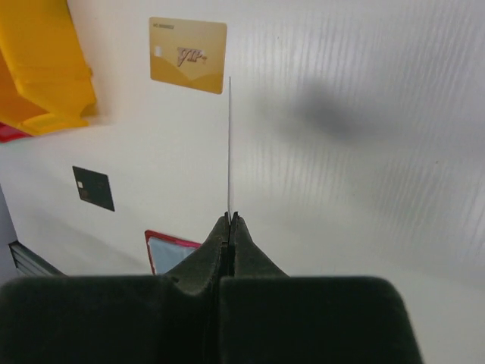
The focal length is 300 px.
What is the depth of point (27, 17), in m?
0.283
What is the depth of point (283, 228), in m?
0.258
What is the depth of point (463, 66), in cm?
15.9
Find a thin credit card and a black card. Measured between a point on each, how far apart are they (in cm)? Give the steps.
Thin credit card: pixel (187, 48), depth ≈ 25.2 cm
Black card: pixel (93, 183), depth ≈ 40.9 cm
Offset in the image plane ≈ 19.7 cm
Depth offset = 40.9 − 25.2 = 15.7 cm
Distance = √(offset in the image plane² + depth offset²) = √(19.7² + 15.7²) = 25.2 cm
